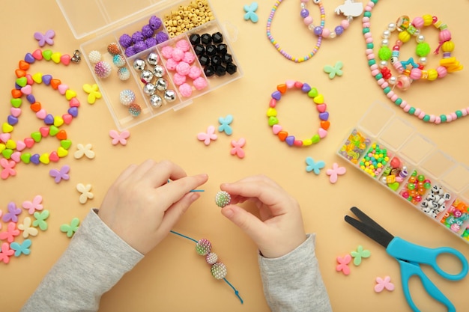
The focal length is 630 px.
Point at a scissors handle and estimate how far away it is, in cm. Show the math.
Location: (426, 257)
Edges: (388, 245), (467, 268)
Apparent size = sqrt((467 - 388)^2 + (268 - 245)^2) = 82 px
Actual size ≈ 7.4 cm
Depth = focal length * actual size / apparent size = 630 * 7.4 / 82 = 56.9 cm
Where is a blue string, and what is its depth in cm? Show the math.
Location: (224, 278)
Edges: (171, 230), (243, 302)
Apparent size = sqrt((243 - 171)^2 + (302 - 230)^2) = 102 px
Actual size ≈ 9.2 cm
Depth = focal length * actual size / apparent size = 630 * 9.2 / 102 = 56.8 cm
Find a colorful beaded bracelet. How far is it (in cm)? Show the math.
Location: (318, 108)
Edges: (279, 84), (317, 142)
Apparent size = sqrt((317 - 279)^2 + (142 - 84)^2) = 69 px
Actual size ≈ 6.3 cm
Depth = focal length * actual size / apparent size = 630 * 6.3 / 69 = 57.5 cm
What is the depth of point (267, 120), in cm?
57.9
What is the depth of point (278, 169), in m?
0.576
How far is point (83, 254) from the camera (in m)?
0.520
